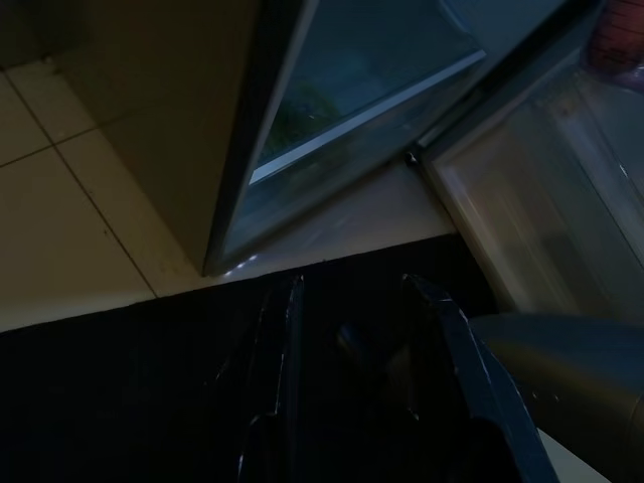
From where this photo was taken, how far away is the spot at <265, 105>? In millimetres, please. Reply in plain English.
Roughly 225 mm from the viewpoint.
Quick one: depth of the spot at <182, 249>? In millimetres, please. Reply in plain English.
It's 664 mm away.
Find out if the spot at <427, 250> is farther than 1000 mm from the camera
no
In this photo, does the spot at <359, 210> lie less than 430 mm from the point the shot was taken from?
no
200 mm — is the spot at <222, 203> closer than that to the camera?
no
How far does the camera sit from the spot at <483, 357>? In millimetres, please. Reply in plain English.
76 mm.
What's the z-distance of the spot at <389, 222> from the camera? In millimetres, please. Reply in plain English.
823 mm or so.
